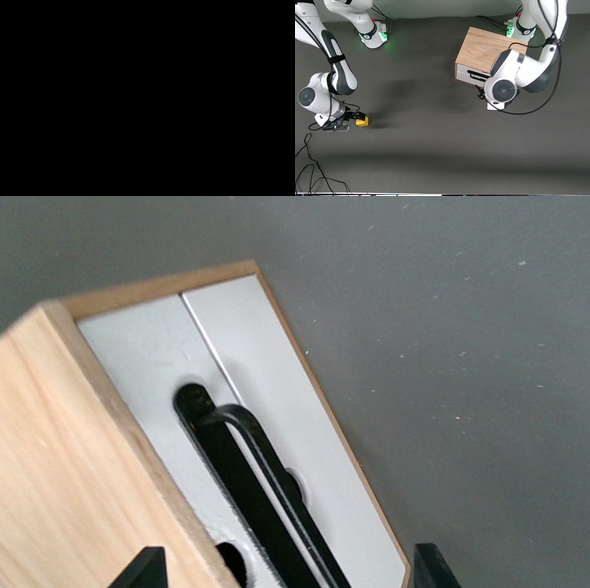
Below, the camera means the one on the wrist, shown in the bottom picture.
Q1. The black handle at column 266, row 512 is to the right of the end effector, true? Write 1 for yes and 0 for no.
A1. 0

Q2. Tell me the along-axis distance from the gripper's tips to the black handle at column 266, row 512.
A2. 3.6 in

